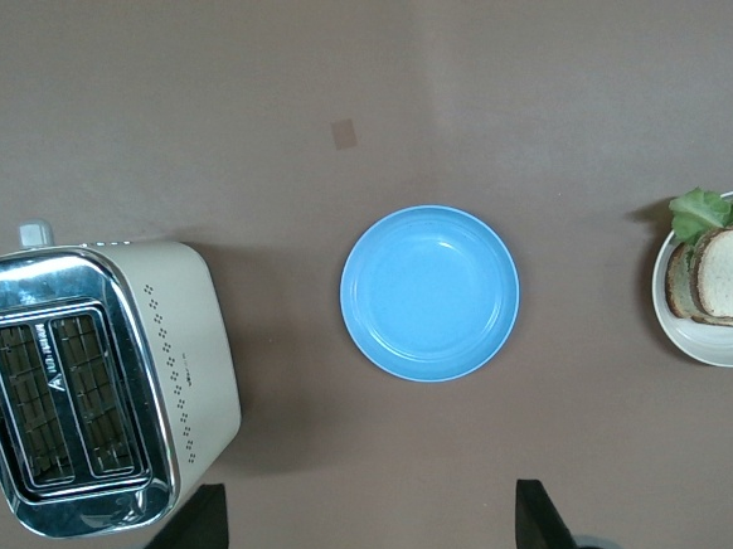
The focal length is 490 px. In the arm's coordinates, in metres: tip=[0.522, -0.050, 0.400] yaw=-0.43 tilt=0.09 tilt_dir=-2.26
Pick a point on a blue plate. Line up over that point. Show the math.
Blue plate: at (431, 283)
Going straight down, the gripper lands at: (404, 300)
Error right in the image ≈ 0.031 m
Error up in the image ≈ 0.020 m
Image right, in the arm's axes = (cos(yaw), sin(yaw)) = (cos(-0.43), sin(-0.43)) = (0.909, -0.417)
Image up, in the arm's axes = (-sin(yaw), cos(yaw)) = (0.417, 0.909)
Move = error right * image right + error up * image up = 0.031 * (0.909, -0.417) + 0.020 * (0.417, 0.909) = (0.037, 0.005) m
Target = tip + move = (0.522, -0.050) + (0.037, 0.005) = (0.559, -0.045) m
Distance to move = sqrt(0.037^2 + 0.005^2) = 0.037 m
Already lined up (within 0.02 m)? 0.037 >= 0.02, so no
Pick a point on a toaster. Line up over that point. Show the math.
Toaster: at (120, 402)
Going straight down, the gripper lands at: (404, 300)
Error right in the image ≈ -0.233 m
Error up in the image ≈ -0.052 m
Image right, in the arm's axes = (cos(yaw), sin(yaw)) = (cos(-0.43), sin(-0.43)) = (0.909, -0.417)
Image up, in the arm's axes = (-sin(yaw), cos(yaw)) = (0.417, 0.909)
Move = error right * image right + error up * image up = -0.233 * (0.909, -0.417) + (-0.052) * (0.417, 0.909) = (-0.233, 0.050) m
Target = tip + move = (0.522, -0.050) + (-0.233, 0.050) = (0.289, 0.000) m
Distance to move = sqrt((-0.233)^2 + 0.050^2) = 0.238 m
Already lined up (within 0.02 m)? 0.238 >= 0.02, so no
